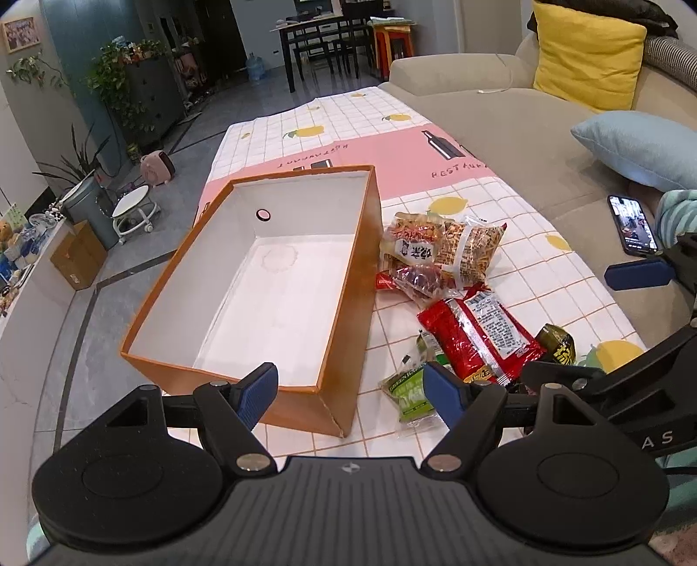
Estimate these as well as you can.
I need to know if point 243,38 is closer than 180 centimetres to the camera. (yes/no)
No.
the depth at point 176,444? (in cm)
~6.0 centimetres.
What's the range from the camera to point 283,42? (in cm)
~248.7 centimetres.
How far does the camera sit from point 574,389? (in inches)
~4.5 inches.
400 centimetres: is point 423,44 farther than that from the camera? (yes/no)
No.
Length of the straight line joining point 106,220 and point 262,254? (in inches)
~58.4 inches.
